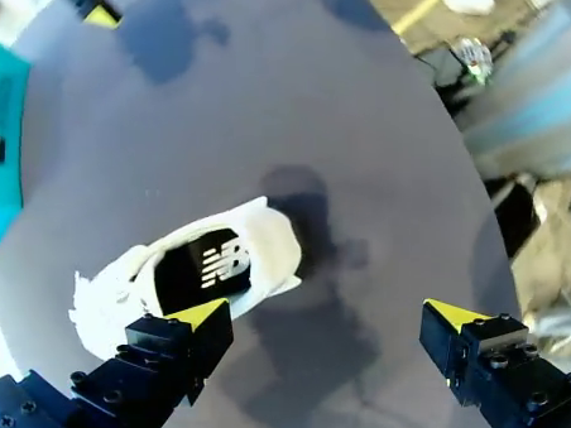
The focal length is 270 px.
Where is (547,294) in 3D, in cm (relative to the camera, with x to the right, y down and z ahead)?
(147.9, 50.8, 92.6)

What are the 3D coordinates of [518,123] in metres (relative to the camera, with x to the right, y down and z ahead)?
(0.469, -0.187, 0.367)

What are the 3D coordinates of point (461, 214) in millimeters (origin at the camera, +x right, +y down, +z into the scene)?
(200, 2, 258)

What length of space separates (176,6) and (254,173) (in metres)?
0.310

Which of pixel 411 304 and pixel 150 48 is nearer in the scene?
pixel 411 304

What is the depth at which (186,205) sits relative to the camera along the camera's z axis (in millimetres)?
273

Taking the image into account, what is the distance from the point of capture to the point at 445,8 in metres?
1.061

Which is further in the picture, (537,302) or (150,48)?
(537,302)

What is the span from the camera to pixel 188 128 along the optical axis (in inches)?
10.95

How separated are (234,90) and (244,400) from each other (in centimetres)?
35.8

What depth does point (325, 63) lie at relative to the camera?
27.6 centimetres

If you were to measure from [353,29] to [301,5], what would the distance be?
0.082 m

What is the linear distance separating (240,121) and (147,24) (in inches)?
10.11

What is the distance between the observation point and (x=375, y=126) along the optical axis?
268 mm

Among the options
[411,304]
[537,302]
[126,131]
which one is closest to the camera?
[411,304]

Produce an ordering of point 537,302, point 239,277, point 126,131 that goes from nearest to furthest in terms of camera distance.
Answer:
point 239,277, point 126,131, point 537,302

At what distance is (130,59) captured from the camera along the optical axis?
0.955ft

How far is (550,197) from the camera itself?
3.158ft

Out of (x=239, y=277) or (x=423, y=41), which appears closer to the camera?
(x=239, y=277)

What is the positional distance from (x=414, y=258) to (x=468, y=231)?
0.077 m

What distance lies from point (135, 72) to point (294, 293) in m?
0.349

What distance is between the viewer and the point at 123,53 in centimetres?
29.3

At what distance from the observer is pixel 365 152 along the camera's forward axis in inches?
10.52
